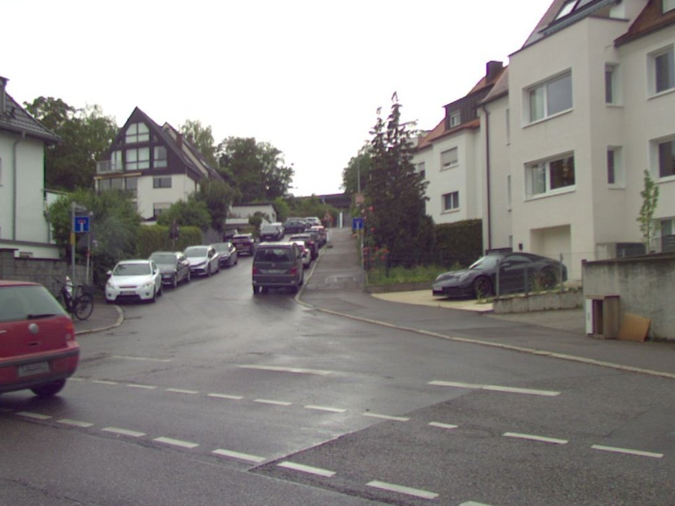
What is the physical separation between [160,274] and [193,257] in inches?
418

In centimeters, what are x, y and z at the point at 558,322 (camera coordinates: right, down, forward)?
(502, 157, 1678)

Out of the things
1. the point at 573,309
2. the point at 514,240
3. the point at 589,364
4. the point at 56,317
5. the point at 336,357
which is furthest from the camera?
the point at 514,240

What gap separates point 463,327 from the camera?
16.2 m

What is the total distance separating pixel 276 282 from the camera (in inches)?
1071

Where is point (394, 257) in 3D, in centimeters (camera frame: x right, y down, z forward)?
(246, 20, 3163)

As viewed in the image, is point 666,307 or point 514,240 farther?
point 514,240

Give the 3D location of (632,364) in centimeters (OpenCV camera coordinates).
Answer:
(399, 150, 1010)

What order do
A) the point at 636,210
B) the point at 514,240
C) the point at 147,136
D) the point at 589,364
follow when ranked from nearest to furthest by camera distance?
1. the point at 589,364
2. the point at 636,210
3. the point at 514,240
4. the point at 147,136

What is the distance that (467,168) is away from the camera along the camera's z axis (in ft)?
149

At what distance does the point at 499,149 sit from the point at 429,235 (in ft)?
17.6

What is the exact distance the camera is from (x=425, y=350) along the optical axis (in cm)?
1206

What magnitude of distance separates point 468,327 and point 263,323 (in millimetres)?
5338

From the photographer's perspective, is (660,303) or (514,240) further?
(514,240)

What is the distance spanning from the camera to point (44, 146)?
98.7 ft

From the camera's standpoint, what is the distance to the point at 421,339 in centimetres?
1392

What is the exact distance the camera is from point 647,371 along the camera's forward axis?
9541mm

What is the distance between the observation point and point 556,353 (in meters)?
11.2

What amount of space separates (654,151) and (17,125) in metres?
25.0

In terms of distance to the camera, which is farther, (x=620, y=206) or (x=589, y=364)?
(x=620, y=206)

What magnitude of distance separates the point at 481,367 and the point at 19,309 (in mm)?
6444

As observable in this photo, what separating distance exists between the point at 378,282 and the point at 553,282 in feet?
22.3

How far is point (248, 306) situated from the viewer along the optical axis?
23.6m
